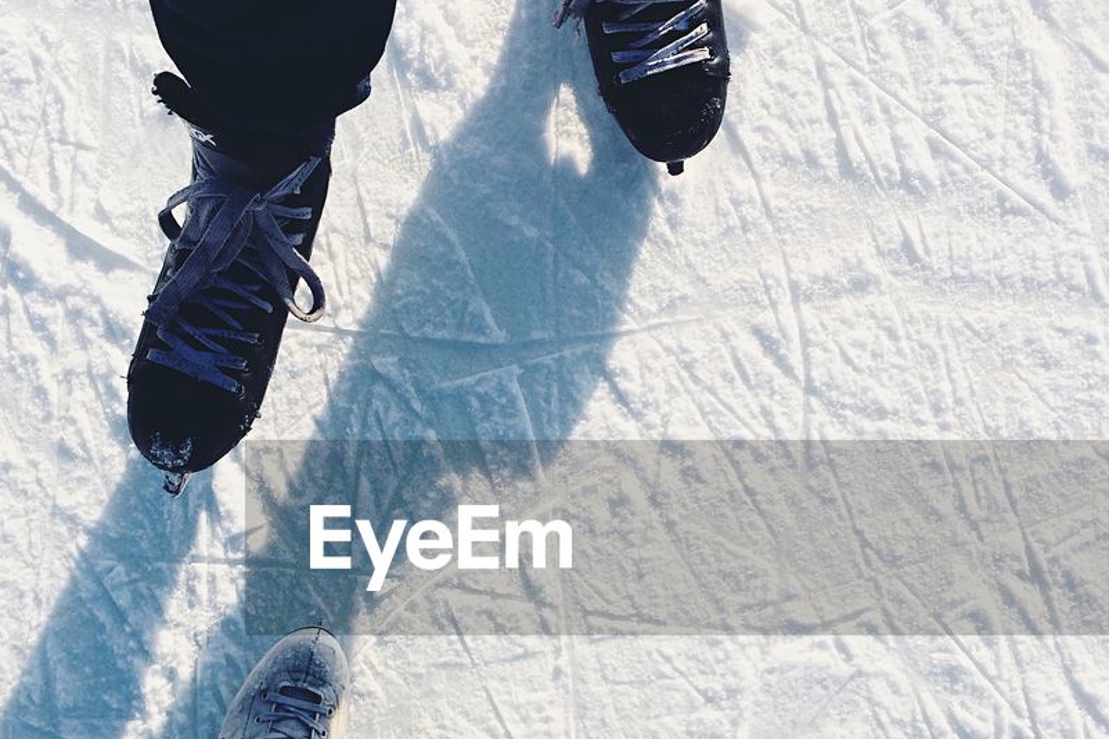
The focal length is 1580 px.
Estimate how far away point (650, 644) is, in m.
1.290
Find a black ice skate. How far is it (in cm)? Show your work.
Position in the image: (224, 288)
Opposite edges: (172, 493), (256, 136)
Span in pixels = √((256 − 172)² + (493 − 136)²) = 367 px
True span ≈ 27.9 cm
Depth = focal length × true span ÷ span in pixels = 1580 × 27.9 ÷ 367 = 120.1 cm
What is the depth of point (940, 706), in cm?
128.8
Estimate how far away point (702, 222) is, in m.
1.325
